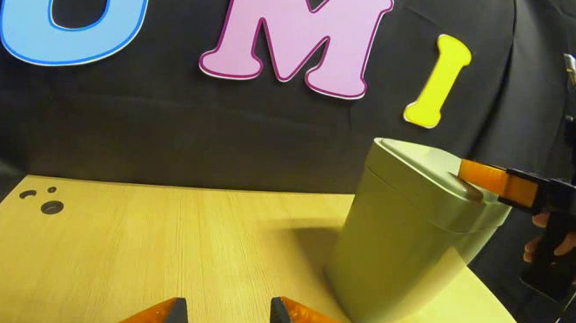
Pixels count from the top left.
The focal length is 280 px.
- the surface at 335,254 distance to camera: 45.5 centimetres
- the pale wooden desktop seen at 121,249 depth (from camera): 39.1 centimetres
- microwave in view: False
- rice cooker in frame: False
